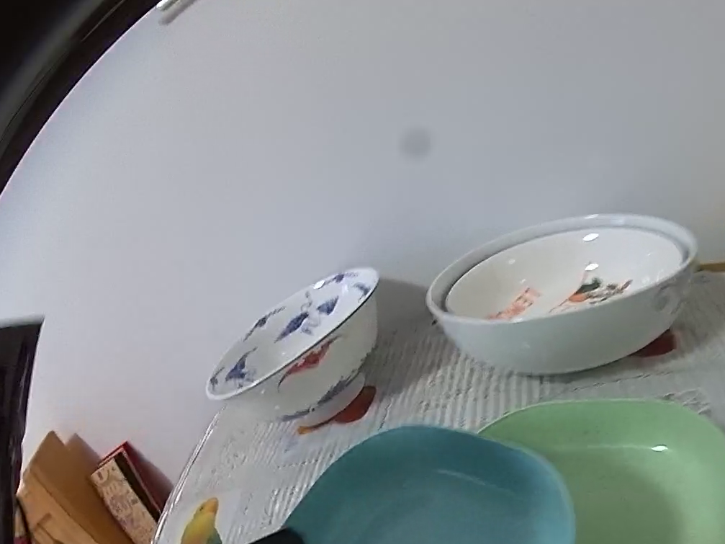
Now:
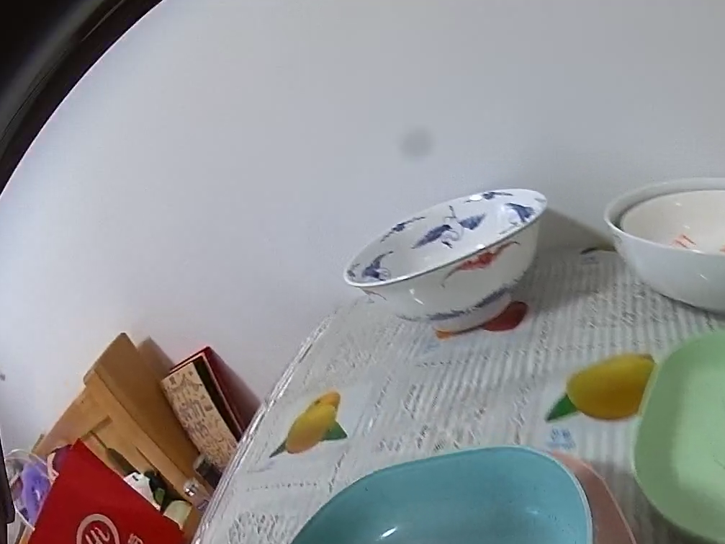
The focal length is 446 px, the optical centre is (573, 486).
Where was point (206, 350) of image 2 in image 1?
[125, 445]
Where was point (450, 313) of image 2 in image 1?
[296, 414]
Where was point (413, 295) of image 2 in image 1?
[265, 399]
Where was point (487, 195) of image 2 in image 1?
[337, 278]
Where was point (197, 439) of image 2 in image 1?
[130, 530]
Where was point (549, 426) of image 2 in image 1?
hidden
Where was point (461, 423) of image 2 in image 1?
hidden
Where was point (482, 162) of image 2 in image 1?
[335, 241]
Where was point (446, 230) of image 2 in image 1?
[305, 318]
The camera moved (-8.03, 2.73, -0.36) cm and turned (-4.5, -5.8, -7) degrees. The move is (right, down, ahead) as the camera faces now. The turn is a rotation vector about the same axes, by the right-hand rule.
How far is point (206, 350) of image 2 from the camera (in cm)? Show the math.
Same point in image 1: (125, 445)
Lens distortion: too large to triangulate
Depth by eye: about 50.5 cm
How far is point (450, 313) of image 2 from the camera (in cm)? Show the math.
Same point in image 1: (296, 414)
Lens distortion: too large to triangulate
Depth by eye: about 31.2 cm
